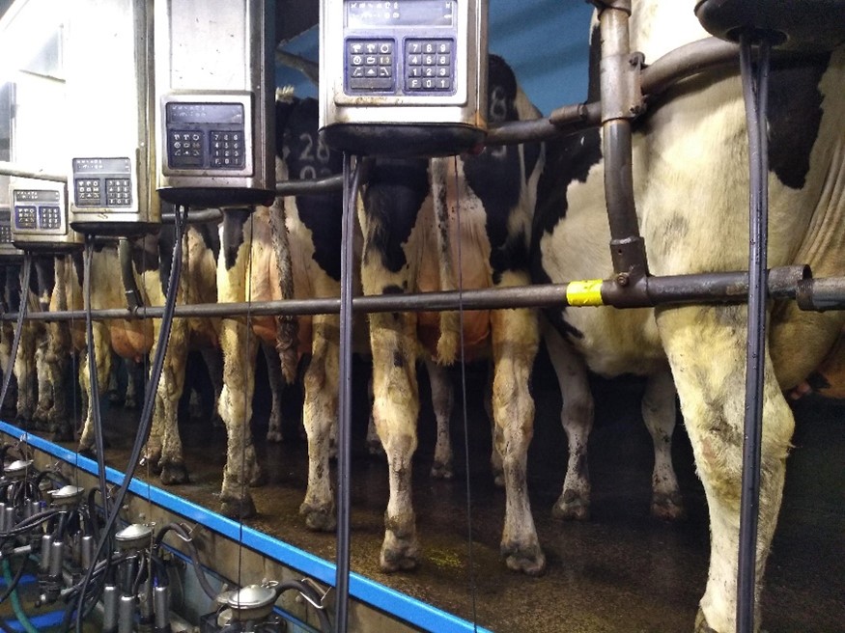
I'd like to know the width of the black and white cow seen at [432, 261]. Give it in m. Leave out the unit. 0.500
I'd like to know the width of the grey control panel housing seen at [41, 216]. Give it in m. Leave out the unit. 0.275
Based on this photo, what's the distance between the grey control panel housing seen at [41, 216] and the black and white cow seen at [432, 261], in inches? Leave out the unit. 75.6
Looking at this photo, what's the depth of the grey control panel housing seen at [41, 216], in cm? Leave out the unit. 360.4
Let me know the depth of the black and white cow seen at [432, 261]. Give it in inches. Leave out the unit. 103.8
